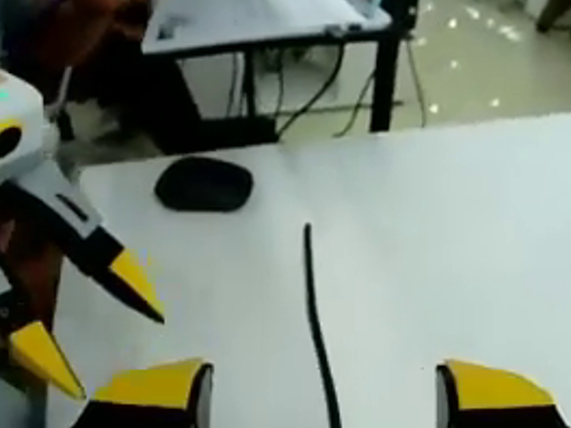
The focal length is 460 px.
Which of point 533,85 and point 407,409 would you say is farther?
point 533,85

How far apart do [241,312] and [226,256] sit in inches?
2.53

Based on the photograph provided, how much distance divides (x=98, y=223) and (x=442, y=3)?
425.7cm

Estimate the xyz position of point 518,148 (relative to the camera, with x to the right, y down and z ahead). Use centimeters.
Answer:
(30.7, -8.0, 54.5)

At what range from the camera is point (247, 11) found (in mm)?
500

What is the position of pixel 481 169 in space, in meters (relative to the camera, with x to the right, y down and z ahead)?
(0.234, -0.048, 0.511)

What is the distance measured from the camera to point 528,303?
35.9 cm

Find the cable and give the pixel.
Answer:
(325, 368)

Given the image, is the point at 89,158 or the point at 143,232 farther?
the point at 89,158

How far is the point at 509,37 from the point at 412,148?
3265 mm

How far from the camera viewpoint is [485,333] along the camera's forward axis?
1.110 ft

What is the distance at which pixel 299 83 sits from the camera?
214.2cm

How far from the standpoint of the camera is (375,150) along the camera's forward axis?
53.7 cm

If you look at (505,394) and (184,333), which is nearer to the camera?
(505,394)

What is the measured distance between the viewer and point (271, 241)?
1.389 ft

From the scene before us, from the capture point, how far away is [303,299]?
371 millimetres

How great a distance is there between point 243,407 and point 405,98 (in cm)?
221.1

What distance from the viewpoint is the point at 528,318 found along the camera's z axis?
0.346 m
